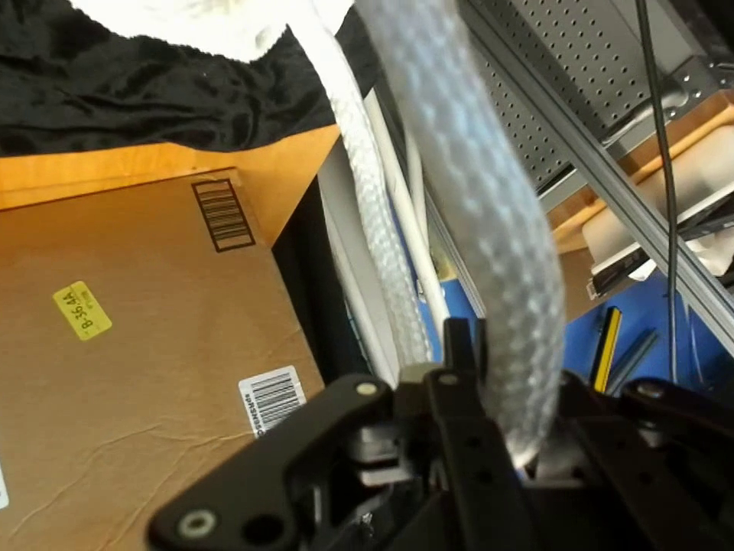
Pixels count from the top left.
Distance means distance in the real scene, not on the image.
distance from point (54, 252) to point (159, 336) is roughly 11.3 cm
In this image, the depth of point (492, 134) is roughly 10.5 cm.
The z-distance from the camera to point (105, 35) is 36.2 cm.
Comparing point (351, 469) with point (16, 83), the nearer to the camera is point (351, 469).
